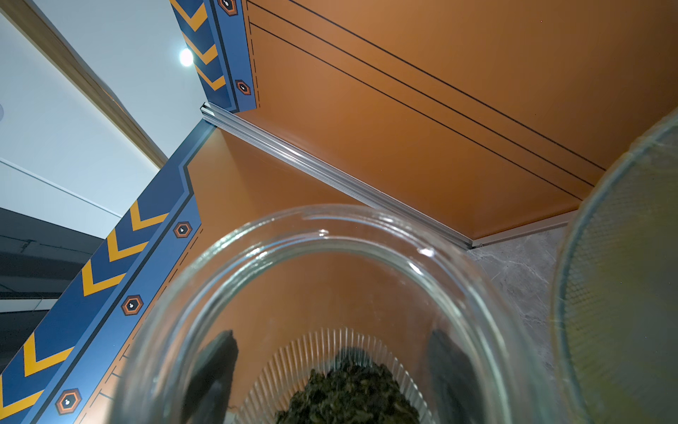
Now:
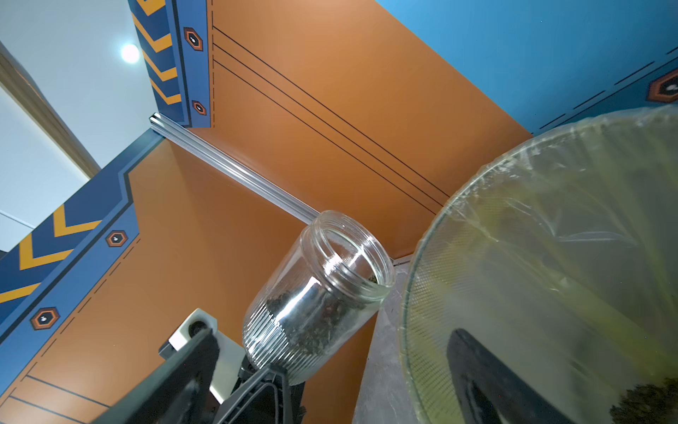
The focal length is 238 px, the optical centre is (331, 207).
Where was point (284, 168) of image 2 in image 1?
[336, 142]
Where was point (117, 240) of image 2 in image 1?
[183, 231]
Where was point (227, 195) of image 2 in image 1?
[279, 179]
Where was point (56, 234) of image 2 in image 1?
[134, 228]
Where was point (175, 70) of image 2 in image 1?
[215, 48]
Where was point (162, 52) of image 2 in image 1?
[200, 28]
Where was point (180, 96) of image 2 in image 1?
[224, 78]
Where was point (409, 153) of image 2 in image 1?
[507, 95]
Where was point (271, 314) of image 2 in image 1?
moved
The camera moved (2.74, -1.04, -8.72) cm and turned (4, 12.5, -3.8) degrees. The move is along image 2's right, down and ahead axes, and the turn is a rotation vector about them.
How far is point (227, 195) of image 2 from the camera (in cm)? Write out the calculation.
In image 1: (279, 179)
Lens distortion: small
Corrected for the turn = (279, 179) rotated by (-4, -12.5, 3.8) degrees = (223, 189)
Parallax in y = 189 - 195 = -6 px, too small to triangulate
Depth by eye ~ 79.0 cm
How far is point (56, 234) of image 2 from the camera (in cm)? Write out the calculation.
In image 1: (134, 228)
Lens distortion: small
Corrected for the turn = (134, 228) rotated by (-4, -12.5, 3.8) degrees = (21, 234)
Parallax in x = 21 - 56 = -35 px
Pixels from centre = 21 - 331 = -310 px
Depth = (focal length * move right - pixels from centre * move ahead) / parallax = (238 * 2.74 - (-310) * (-8.72)) / (-35) = (652.12 - 2703.2) / (-35) = -2051.08 / (-35) = 58.6 cm
